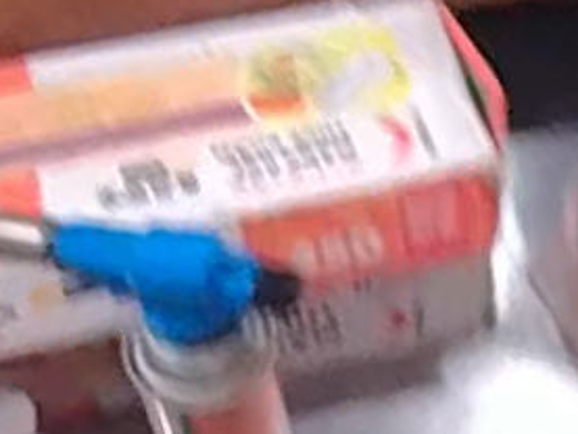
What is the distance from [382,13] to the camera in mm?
667

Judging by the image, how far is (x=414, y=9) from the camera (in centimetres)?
66.7

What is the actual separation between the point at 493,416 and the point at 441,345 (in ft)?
0.172

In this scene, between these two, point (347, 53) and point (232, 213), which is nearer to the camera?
point (232, 213)

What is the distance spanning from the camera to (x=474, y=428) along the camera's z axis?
25.97 inches

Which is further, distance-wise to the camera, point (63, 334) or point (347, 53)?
point (347, 53)

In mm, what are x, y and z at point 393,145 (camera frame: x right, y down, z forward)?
(52, -36, 595)

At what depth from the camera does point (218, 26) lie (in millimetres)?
665

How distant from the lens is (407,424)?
664mm

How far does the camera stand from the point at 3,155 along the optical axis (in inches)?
24.69

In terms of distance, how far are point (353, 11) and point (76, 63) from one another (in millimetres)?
155

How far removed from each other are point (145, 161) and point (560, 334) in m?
0.257

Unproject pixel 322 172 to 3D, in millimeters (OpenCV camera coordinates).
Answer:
(17, -22, 590)

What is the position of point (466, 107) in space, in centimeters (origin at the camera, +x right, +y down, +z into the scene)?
(9.1, -5.6, 61.0)

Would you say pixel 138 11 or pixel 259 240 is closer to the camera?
pixel 259 240

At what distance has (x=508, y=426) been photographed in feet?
2.161

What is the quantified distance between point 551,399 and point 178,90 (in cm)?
26.9

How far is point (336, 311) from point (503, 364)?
0.101 m

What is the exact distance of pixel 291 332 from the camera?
0.671 meters

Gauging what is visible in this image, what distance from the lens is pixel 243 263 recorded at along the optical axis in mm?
477

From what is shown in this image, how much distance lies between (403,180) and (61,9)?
219mm
